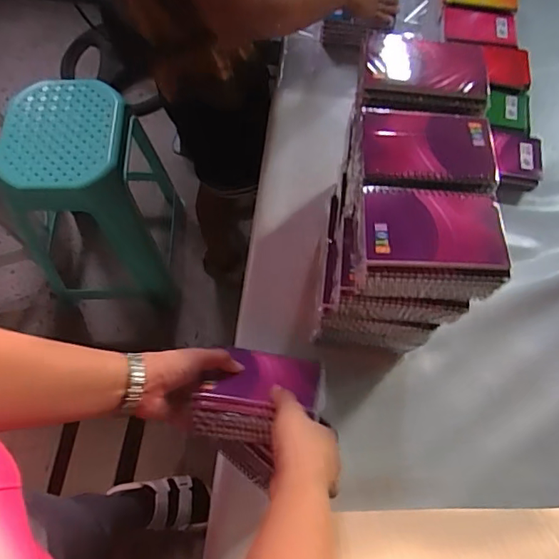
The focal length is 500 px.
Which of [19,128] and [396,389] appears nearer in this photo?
[396,389]

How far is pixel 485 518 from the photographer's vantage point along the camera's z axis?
0.438 metres

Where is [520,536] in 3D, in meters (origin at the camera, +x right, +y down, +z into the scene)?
(0.200, 0.214, 0.419)

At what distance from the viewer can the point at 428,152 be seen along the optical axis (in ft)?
1.671

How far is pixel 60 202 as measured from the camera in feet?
3.575

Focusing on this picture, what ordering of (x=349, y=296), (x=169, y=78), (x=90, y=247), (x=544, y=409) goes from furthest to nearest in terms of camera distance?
(x=90, y=247) → (x=169, y=78) → (x=544, y=409) → (x=349, y=296)

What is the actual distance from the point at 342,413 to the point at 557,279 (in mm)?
379

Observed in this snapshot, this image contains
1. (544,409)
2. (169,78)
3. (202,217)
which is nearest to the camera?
(544,409)

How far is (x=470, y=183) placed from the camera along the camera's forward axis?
49.4 centimetres

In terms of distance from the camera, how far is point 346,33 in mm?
926

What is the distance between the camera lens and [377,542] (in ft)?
1.371

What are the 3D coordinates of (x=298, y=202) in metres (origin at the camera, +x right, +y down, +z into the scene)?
(0.030, -0.124, 0.808)

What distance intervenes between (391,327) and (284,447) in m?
0.205

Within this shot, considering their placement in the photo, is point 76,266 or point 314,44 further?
point 76,266

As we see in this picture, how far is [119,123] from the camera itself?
3.803ft

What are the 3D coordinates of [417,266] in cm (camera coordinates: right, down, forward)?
(12.4, -1.2, 45.4)

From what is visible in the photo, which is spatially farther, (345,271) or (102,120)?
(102,120)

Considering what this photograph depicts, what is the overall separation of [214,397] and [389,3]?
76.7cm

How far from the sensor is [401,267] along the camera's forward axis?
1.493ft

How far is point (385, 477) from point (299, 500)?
303 mm

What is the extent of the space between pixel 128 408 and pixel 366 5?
0.719 m

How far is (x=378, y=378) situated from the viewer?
681 mm

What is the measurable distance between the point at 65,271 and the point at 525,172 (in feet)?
4.317
